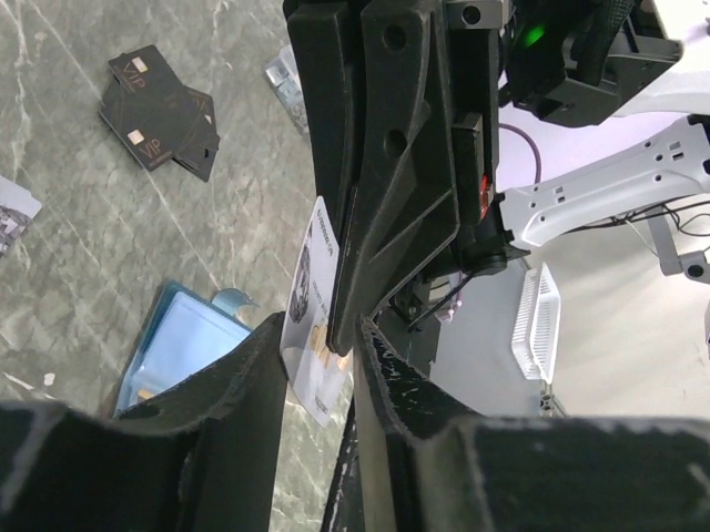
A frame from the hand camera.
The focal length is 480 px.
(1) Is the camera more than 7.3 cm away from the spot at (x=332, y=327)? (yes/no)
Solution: Yes.
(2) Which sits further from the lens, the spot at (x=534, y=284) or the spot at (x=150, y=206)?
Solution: The spot at (x=534, y=284).
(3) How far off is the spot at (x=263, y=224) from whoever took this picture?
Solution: Approximately 44.4 cm.
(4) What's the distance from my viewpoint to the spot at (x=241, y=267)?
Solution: Approximately 40.9 cm.
